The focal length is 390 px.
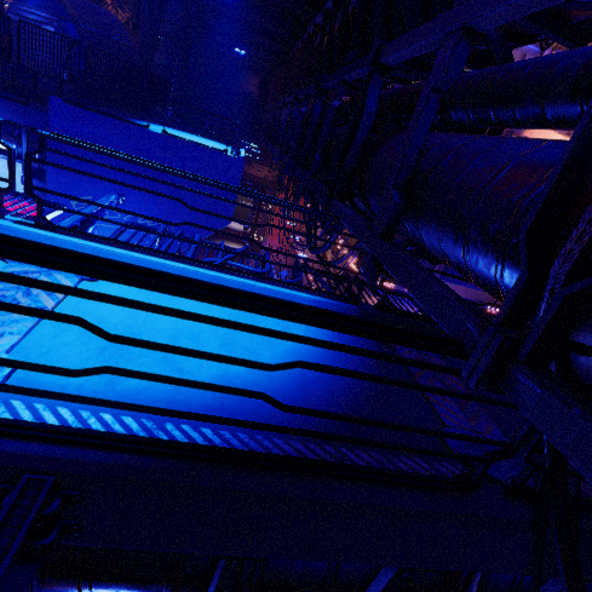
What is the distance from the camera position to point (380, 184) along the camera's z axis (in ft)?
17.6

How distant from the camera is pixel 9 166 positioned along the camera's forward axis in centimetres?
507

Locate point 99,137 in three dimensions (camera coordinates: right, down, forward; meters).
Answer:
(-7.53, -6.02, 15.37)

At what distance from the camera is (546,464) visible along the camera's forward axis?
2756 mm

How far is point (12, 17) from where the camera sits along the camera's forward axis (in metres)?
22.6

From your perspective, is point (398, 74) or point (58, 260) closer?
point (58, 260)

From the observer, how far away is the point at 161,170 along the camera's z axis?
527 cm

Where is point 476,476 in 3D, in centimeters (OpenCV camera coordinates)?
(146, 146, 302)

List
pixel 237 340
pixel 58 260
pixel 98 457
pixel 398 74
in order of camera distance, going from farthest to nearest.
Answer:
pixel 398 74
pixel 237 340
pixel 98 457
pixel 58 260

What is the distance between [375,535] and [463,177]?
10.1 ft

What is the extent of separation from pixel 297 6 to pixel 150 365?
51.5 feet

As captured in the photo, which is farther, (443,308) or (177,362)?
(177,362)

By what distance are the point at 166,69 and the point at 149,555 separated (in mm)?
44608

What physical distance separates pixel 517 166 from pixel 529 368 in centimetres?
175

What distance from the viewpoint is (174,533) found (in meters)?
2.53

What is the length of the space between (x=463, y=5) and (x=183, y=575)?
564 centimetres

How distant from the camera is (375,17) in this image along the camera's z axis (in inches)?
274

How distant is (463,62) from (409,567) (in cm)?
445

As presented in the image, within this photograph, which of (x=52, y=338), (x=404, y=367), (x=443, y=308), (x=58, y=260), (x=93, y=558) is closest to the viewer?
(x=58, y=260)

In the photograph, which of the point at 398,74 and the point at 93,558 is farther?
the point at 398,74

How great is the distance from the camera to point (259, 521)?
258 centimetres

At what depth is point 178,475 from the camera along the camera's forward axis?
7.98 feet

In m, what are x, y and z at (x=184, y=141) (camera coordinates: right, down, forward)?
(-4.39, -6.05, 15.78)
